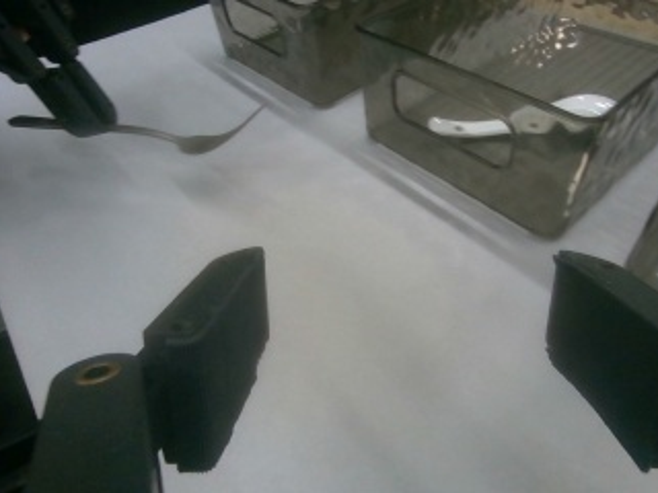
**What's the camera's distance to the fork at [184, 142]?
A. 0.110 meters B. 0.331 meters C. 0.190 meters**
B. 0.331 meters

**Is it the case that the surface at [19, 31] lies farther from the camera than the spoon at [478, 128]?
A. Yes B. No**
A. Yes

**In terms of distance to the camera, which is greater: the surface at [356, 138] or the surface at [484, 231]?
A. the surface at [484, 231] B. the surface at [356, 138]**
B. the surface at [356, 138]

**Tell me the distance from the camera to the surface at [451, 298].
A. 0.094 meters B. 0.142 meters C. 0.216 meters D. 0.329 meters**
C. 0.216 meters

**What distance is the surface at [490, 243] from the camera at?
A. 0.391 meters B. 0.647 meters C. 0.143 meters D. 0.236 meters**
D. 0.236 meters

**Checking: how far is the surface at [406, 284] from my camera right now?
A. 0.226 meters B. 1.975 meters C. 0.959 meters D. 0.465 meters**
A. 0.226 meters

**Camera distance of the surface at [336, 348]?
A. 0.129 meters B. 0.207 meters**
B. 0.207 meters

